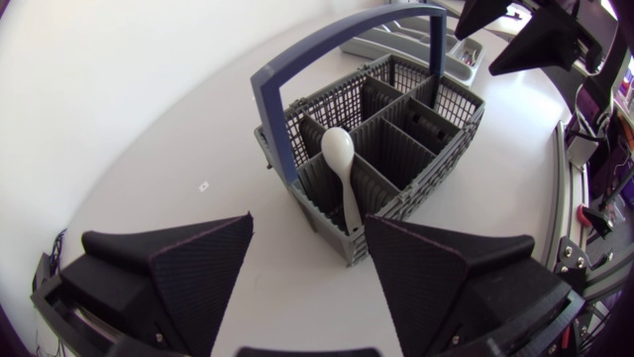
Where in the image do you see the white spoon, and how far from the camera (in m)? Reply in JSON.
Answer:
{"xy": [341, 158], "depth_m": 0.186}

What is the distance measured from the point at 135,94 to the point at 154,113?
90 millimetres

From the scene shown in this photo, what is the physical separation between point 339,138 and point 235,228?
12.3 cm

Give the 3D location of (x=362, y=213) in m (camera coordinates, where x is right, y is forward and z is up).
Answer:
(0.057, 0.227, -0.054)

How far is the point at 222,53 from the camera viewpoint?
630 millimetres

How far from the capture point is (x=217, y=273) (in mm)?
70

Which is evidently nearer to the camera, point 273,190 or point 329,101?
point 329,101

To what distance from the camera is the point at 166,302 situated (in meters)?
0.043

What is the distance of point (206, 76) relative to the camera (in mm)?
632

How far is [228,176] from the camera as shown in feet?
1.177

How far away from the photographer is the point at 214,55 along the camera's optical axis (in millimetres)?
614

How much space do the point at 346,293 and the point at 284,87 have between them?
0.420 metres

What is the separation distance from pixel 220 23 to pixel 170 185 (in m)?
0.517

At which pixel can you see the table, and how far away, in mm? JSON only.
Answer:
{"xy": [158, 164], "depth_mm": 427}

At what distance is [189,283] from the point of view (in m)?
0.054

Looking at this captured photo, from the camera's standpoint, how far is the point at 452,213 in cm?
24.1

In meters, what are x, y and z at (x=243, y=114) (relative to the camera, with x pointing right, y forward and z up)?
(-0.137, 0.455, 0.100)

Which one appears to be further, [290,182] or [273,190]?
[273,190]

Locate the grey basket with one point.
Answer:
(422, 188)

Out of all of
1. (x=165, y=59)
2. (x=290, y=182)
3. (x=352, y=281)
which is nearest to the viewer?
(x=290, y=182)
